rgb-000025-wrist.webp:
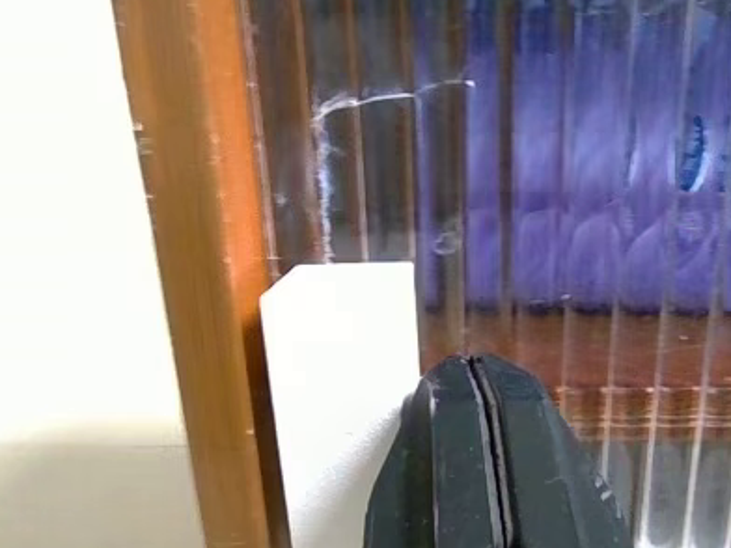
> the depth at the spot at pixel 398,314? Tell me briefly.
It's roughly 10.0 centimetres from the lens.
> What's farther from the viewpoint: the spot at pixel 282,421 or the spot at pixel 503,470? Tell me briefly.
That would be the spot at pixel 282,421.
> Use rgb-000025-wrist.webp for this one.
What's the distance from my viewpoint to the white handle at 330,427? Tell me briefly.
It's 9.6 centimetres away.
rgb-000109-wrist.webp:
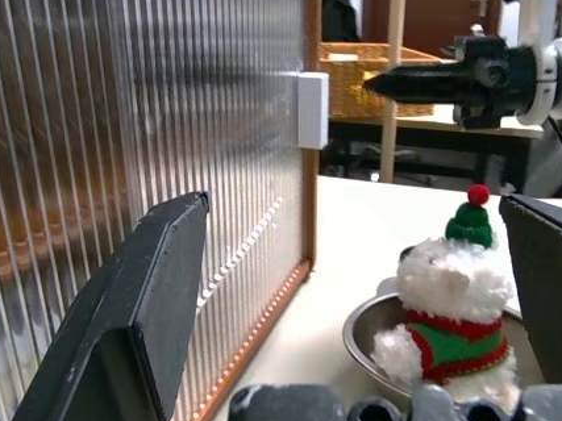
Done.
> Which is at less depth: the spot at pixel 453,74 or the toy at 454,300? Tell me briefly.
The toy at 454,300, I think.
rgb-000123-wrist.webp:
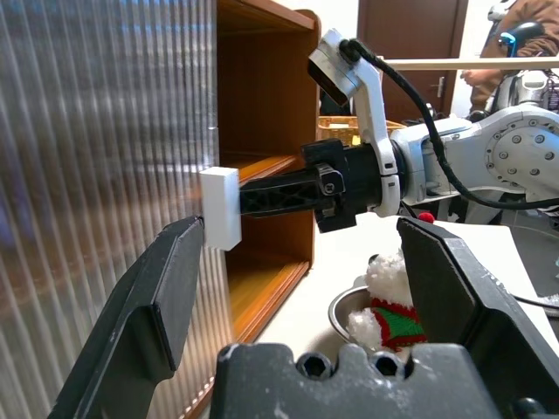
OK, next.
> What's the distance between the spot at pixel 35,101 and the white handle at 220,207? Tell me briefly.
They're about 11.0 centimetres apart.
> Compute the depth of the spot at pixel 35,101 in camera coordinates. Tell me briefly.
Its depth is about 12.4 centimetres.
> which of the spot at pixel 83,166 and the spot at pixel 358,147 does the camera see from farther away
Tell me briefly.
The more distant is the spot at pixel 358,147.
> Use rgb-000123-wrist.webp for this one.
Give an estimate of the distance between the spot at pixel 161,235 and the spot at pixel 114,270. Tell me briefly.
It comes to 9.2 centimetres.
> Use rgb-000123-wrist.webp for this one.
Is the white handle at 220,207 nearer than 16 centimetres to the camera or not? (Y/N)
N
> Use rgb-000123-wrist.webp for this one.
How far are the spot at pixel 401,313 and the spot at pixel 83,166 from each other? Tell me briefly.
About 24.2 centimetres apart.
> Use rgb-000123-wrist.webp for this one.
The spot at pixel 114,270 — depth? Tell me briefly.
Around 16.9 centimetres.
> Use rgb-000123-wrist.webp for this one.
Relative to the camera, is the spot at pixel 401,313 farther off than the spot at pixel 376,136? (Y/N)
Y
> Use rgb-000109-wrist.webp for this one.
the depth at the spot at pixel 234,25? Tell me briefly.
It's 29.5 centimetres away.
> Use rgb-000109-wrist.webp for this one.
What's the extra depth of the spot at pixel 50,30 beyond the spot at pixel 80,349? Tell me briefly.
11.2 centimetres, approximately.
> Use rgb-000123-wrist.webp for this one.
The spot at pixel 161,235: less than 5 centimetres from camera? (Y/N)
N
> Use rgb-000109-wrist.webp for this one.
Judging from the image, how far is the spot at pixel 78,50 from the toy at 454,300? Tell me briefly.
My estimate is 24.3 centimetres.
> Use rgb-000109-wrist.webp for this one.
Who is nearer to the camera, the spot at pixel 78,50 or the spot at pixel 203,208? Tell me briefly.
The nearer one is the spot at pixel 203,208.
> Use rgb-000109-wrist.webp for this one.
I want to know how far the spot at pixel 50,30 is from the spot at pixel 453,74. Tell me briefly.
Somewhere around 28.7 centimetres.
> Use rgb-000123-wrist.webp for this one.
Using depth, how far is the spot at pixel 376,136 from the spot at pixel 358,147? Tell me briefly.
About 1.6 centimetres apart.
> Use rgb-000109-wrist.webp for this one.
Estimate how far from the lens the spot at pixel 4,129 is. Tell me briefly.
Somewhere near 17.1 centimetres.
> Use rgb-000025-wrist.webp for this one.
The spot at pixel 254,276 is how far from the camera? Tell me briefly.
10.9 centimetres, roughly.
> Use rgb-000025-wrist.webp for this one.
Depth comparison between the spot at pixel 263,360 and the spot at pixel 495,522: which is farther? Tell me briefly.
The spot at pixel 263,360, it's more distant.
